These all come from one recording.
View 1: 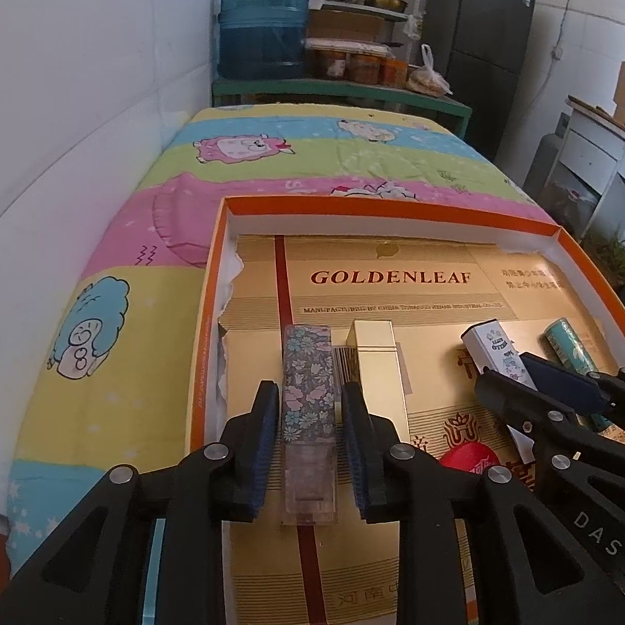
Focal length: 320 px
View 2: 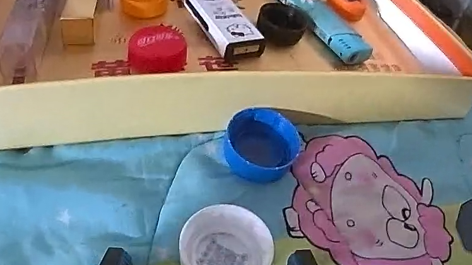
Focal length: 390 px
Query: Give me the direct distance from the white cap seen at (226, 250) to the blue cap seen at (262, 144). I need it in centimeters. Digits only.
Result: 5.3
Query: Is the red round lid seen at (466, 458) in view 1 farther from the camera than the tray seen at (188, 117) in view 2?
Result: no
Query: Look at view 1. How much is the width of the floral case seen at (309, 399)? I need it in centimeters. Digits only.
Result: 1.9
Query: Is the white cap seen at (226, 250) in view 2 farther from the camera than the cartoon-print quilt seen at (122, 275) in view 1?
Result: no
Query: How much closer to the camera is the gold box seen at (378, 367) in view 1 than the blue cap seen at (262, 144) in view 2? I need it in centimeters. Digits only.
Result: 3.4
